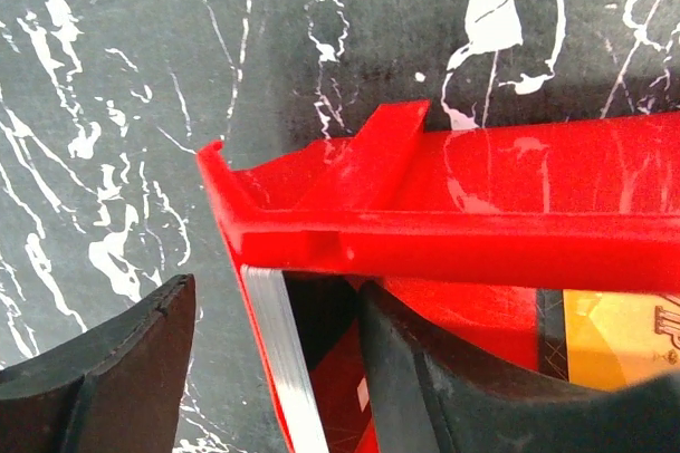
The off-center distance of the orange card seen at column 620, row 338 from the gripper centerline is 11cm to the right.
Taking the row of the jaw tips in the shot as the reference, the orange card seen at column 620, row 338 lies below it.
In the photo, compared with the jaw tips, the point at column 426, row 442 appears lower.
